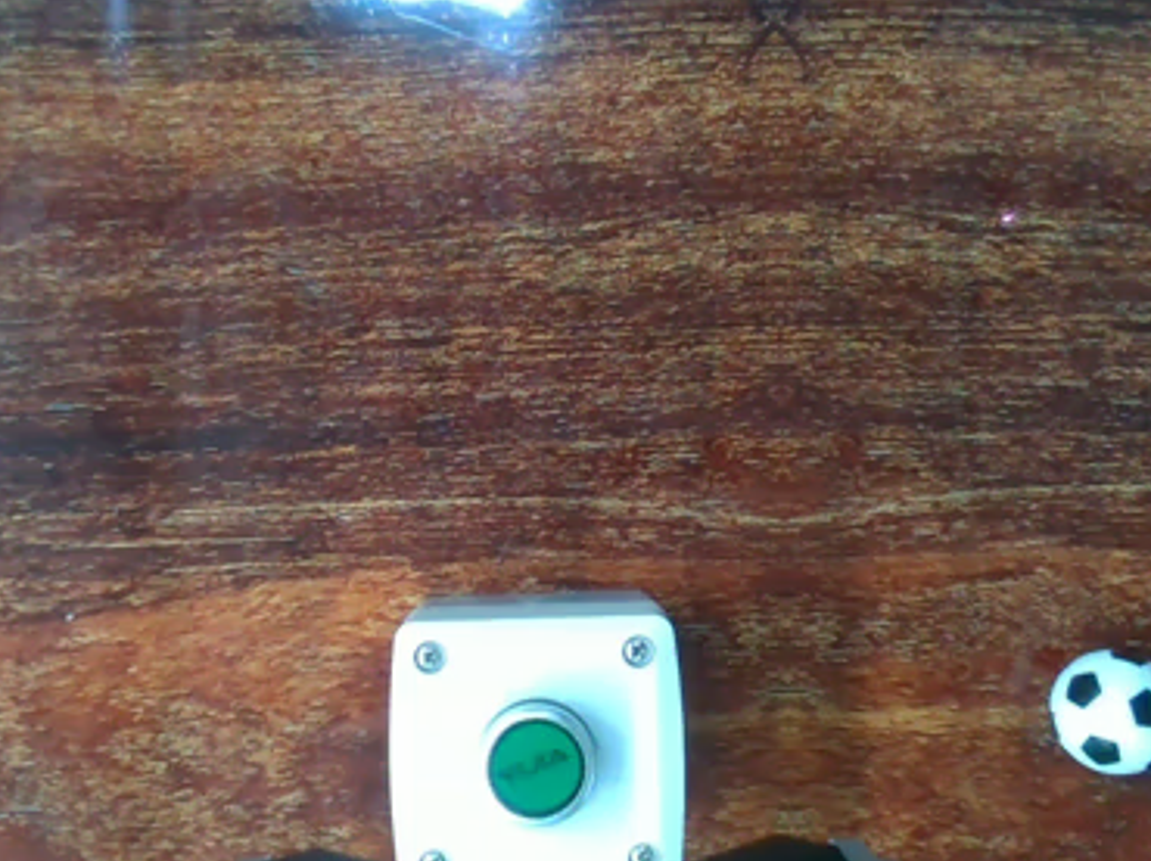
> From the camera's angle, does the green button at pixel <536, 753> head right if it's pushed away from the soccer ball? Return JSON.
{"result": "no"}
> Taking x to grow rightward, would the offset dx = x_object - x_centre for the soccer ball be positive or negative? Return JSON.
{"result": "positive"}
